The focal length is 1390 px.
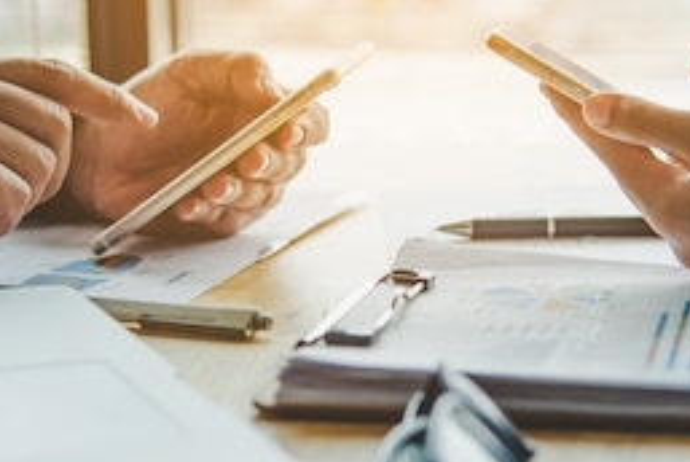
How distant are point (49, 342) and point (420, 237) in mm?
318

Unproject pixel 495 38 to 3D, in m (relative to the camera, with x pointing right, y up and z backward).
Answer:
(0.09, 0.12, -0.84)

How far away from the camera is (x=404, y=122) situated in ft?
12.2

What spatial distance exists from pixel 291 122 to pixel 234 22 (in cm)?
378

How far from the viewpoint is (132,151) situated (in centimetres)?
109

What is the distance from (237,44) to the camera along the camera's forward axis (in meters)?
1.14

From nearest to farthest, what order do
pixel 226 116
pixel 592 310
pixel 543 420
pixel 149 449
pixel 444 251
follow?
pixel 149 449 → pixel 543 420 → pixel 592 310 → pixel 444 251 → pixel 226 116

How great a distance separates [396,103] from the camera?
428cm

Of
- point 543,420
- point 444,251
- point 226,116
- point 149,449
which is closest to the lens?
point 149,449

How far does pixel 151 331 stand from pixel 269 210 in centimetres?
36

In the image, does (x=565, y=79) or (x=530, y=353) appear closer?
(x=530, y=353)

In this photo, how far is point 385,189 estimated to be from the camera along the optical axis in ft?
4.38

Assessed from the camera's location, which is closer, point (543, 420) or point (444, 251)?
point (543, 420)

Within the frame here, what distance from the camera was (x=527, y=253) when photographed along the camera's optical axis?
886 millimetres

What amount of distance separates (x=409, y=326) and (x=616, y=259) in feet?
0.75

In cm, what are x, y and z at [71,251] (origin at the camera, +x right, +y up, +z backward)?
(-19, -1, -99)

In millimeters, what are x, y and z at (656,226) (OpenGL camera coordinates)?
(190, 2, -836)

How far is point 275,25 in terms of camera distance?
539cm

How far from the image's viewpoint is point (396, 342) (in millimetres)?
677

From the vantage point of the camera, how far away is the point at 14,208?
33.6 inches

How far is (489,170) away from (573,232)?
32.7 inches

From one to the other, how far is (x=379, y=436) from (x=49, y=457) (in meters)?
0.15

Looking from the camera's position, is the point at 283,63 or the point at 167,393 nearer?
the point at 167,393
